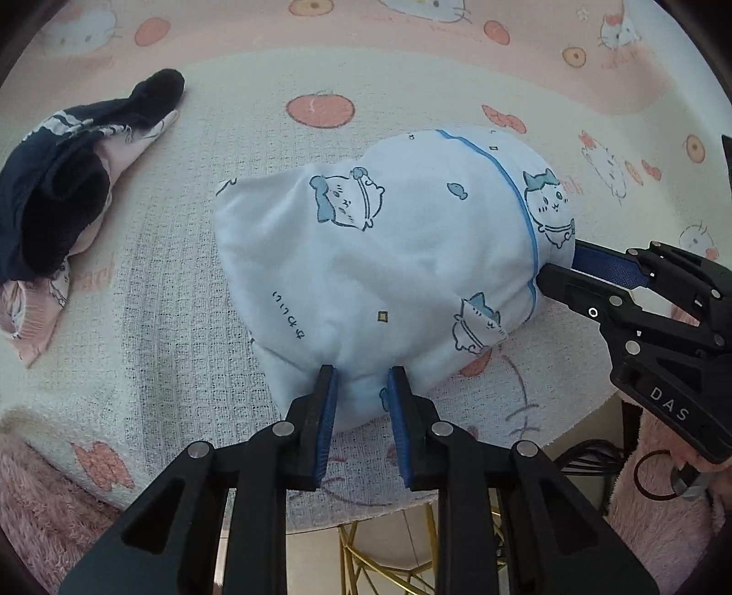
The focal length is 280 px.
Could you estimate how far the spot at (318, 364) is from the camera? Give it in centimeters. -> 11.8 cm
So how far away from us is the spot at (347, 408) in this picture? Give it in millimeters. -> 120 mm
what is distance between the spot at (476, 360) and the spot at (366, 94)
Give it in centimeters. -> 22.4 cm
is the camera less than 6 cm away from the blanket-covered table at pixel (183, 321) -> No
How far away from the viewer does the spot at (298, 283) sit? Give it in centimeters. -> 11.7 cm
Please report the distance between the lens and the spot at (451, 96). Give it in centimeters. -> 22.0 cm
